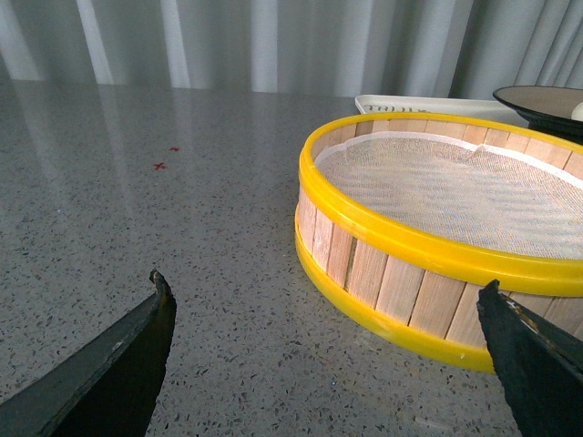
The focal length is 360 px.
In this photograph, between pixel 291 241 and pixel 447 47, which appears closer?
pixel 291 241

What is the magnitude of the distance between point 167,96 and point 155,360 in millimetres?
630

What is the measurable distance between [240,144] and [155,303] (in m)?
0.367

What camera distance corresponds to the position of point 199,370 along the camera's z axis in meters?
0.174

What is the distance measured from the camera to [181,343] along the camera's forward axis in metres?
0.186

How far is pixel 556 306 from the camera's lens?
0.510ft

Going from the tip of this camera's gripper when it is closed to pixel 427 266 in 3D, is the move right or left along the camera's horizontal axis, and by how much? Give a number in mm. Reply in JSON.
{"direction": "right", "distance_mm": 51}

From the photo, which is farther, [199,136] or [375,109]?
[375,109]

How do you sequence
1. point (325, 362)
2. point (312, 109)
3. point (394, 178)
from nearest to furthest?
point (325, 362), point (394, 178), point (312, 109)

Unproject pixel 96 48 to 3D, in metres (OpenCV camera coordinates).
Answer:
(-0.340, -0.305, 0.627)

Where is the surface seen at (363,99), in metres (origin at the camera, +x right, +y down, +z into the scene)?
(0.126, -0.216, 0.629)

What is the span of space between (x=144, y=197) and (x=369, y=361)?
0.767ft

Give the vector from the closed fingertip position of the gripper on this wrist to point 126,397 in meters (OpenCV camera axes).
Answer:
(-0.043, 0.015, -0.027)

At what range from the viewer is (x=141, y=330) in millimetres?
79

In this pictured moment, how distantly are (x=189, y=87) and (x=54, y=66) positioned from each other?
0.821 feet

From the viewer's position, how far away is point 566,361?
72mm

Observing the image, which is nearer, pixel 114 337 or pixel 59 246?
pixel 114 337

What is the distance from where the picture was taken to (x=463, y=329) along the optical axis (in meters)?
0.168

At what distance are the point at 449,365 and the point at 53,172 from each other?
37.8 cm

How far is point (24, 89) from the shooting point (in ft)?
2.108

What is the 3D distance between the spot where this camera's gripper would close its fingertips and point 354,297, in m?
0.099

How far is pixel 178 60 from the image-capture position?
0.641 meters

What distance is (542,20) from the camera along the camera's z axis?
23.47 inches

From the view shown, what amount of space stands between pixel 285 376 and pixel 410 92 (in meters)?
0.642

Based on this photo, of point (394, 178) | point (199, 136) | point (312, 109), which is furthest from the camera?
point (312, 109)

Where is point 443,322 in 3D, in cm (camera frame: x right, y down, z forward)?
(7.1, 4.6, 17.0)

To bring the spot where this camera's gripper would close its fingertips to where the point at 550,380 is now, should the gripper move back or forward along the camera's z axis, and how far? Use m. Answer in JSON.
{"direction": "back", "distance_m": 0.027}
